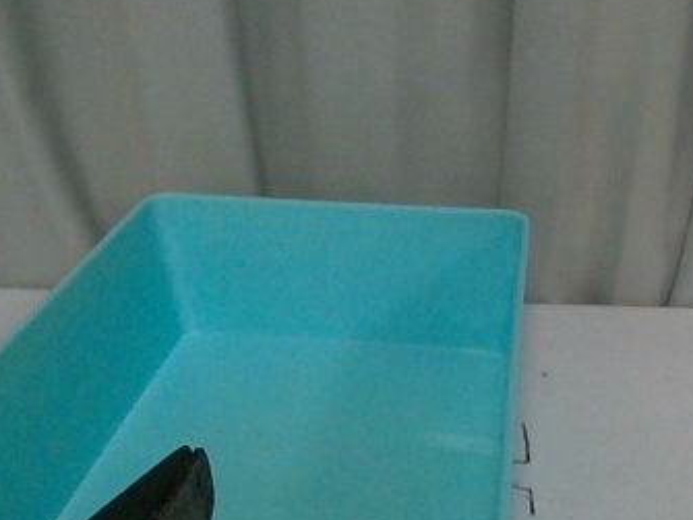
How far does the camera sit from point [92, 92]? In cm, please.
approx. 55.7 centimeters
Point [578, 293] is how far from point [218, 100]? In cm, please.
approx. 28.1 centimeters
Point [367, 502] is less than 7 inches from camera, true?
no
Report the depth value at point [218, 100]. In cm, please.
approx. 53.1 centimeters
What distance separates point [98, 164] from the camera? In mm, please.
approx. 586 millimeters
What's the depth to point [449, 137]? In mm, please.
approx. 532 millimeters
